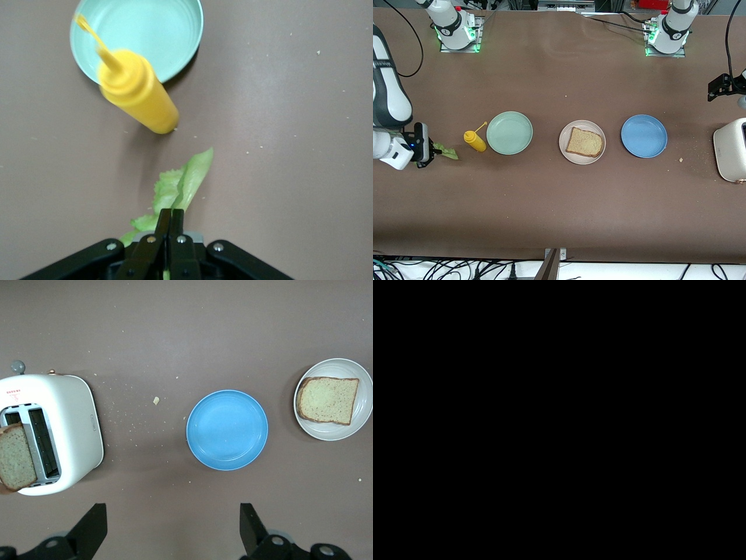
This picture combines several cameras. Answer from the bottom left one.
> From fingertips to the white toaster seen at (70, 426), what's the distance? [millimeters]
332 mm
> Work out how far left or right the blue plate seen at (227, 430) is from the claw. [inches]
right 4.2 in
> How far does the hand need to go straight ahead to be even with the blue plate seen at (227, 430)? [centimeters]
40.5 cm
